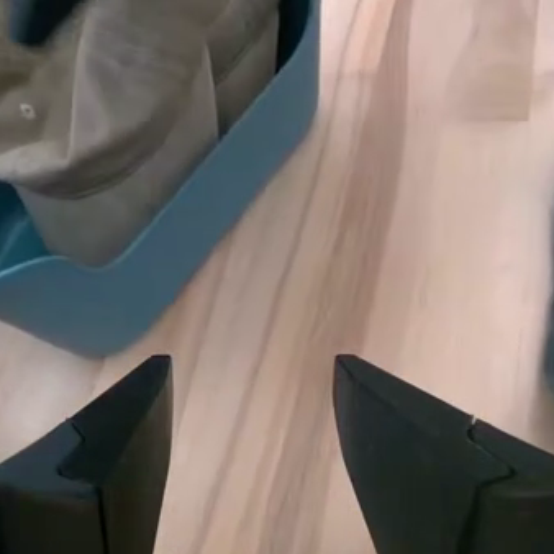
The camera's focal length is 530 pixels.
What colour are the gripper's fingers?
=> Black
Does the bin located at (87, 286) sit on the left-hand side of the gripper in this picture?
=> Yes
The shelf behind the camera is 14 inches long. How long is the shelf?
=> 14 inches
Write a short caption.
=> Gripper over a wood-grain surface beside a blue bin
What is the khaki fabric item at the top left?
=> It looks like a cap.
